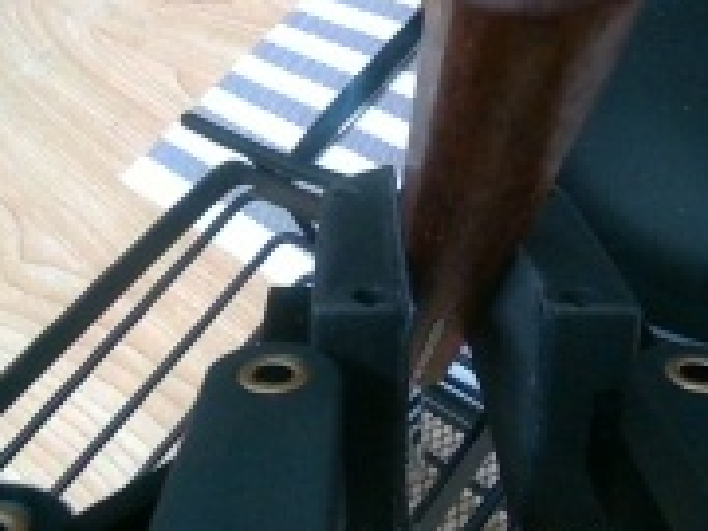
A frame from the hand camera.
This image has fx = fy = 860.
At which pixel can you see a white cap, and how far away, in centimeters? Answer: I can't answer that: there isn't a white cap in the photo.
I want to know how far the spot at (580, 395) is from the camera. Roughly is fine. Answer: Its depth is about 8 centimetres.
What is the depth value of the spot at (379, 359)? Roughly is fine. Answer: The camera is 8 centimetres from the spot at (379, 359).
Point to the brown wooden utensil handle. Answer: (513, 25)
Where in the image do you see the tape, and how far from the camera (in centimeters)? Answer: I can't tell, because I don't see any tape.
